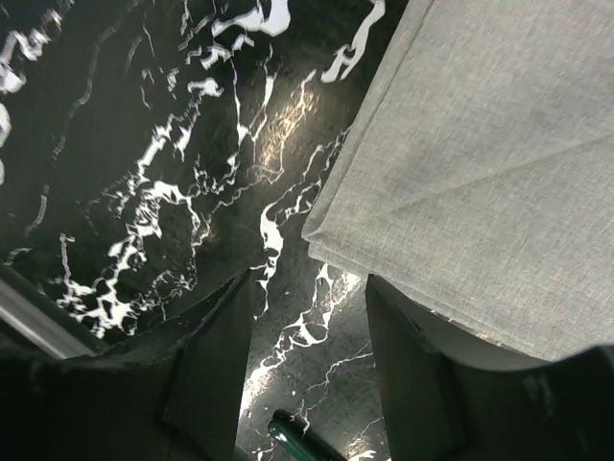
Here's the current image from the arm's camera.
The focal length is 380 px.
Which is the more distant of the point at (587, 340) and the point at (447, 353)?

The point at (587, 340)

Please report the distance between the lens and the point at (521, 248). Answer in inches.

~8.9 inches

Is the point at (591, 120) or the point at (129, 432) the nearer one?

The point at (129, 432)

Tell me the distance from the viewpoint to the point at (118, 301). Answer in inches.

~11.9 inches

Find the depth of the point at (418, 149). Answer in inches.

~8.8 inches

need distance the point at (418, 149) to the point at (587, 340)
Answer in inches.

~6.4 inches

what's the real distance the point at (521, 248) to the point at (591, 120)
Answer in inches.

~3.1 inches

